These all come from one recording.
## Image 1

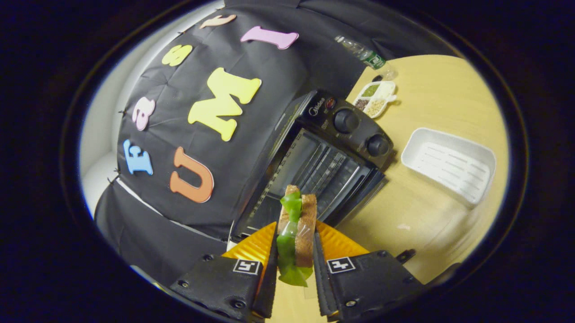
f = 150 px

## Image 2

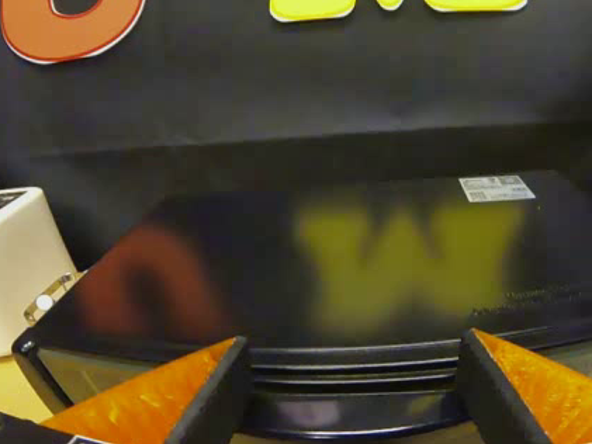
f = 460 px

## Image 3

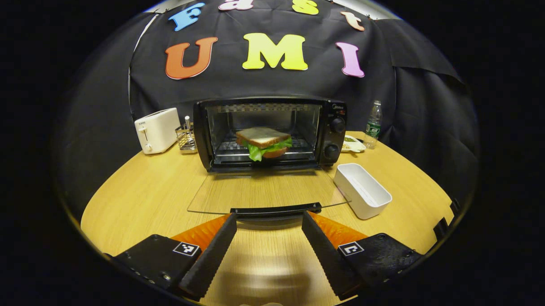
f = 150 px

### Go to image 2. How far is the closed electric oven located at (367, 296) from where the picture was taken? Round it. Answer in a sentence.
From where the picture was taken, the closed electric oven located at (367, 296) is about 8 in away.

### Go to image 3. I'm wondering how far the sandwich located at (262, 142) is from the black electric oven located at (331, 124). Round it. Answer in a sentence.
The straight-line distance between the black electric oven located at (331, 124) and the sandwich located at (262, 142) is 6 in.

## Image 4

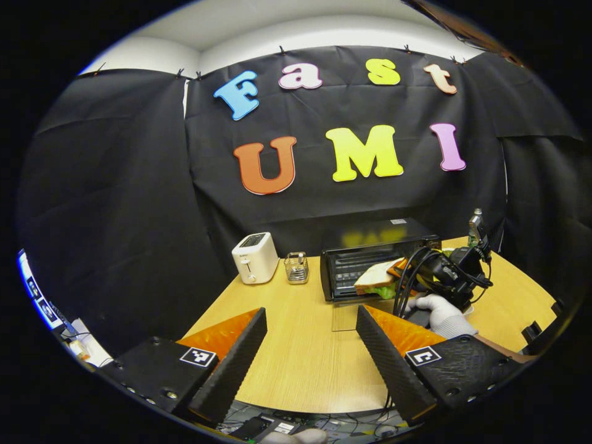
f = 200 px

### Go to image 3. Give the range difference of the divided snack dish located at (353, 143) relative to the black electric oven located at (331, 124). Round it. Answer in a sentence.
How much farther the divided snack dish located at (353, 143) is than the black electric oven located at (331, 124) from the camera: 8 in.

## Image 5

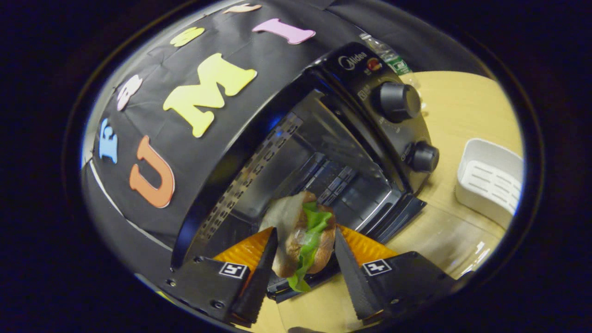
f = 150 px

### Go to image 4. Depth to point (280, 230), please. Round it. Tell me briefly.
The camera sees point (280, 230) at a depth of 38 in.

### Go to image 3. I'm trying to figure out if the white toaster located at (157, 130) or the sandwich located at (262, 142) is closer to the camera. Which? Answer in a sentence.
The white toaster located at (157, 130) and the sandwich located at (262, 142) differ in depth, and the closer of them is the sandwich.

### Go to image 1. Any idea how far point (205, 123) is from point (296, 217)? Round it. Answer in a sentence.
The real-world distance between point (205, 123) and point (296, 217) is approximately 29 in.

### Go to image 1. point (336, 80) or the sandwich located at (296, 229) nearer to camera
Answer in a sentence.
In the depth comparison of point (336, 80) and the sandwich located at (296, 229), the closer one is the sandwich located at (296, 229).

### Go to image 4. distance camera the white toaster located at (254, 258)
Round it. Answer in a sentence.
The white toaster located at (254, 258) sits 27 in from the camera.

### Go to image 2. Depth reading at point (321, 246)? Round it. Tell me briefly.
Point (321, 246) appears at a camera distance of 10 in.

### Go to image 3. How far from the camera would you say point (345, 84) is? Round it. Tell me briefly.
Point (345, 84) lies at roughly 27 in from the camera.

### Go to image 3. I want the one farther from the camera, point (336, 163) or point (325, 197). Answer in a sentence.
Of point (336, 163) and point (325, 197), the one with the larger depth is point (336, 163).

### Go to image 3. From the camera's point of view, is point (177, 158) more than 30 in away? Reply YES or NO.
NO

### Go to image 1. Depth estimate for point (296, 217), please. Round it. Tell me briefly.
The distance from the camera to point (296, 217) is 5 in.

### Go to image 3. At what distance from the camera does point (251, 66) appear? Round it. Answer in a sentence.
From where the picture was taken, point (251, 66) is about 24 in away.

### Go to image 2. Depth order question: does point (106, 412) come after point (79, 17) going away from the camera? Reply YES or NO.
NO

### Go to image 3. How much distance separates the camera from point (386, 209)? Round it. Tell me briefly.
The depth of point (386, 209) is 8 in.

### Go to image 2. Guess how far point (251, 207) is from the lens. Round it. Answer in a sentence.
Seen from the camera, point (251, 207) lies at a depth of 13 in.

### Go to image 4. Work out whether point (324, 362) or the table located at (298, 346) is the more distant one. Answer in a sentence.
When point (324, 362) and the table located at (298, 346) are compared by camera distance, the farther is the table located at (298, 346).

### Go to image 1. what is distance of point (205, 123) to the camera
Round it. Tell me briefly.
In camera coordinates, point (205, 123) has a depth of 24 in.

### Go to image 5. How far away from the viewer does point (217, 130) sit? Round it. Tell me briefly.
The depth of point (217, 130) is 19 in.

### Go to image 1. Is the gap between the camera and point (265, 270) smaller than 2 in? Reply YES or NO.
NO

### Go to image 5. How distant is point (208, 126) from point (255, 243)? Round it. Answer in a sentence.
A string stretched from point (255, 243) to point (208, 126) would measure 22 in.

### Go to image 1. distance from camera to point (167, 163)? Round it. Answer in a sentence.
From where the picture was taken, point (167, 163) is about 25 in away.

